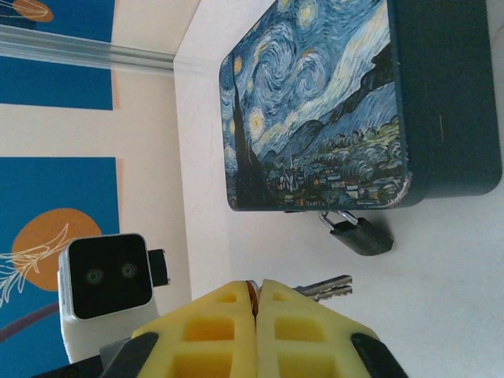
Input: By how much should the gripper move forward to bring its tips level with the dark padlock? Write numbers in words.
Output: Ten centimetres.
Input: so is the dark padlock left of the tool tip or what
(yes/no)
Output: No.
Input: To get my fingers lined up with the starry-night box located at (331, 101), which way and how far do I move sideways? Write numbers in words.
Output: Four centimetres right.
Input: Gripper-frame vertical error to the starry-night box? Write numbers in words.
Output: Four centimetres up.
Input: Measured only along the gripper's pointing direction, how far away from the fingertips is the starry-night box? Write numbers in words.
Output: Eight centimetres.
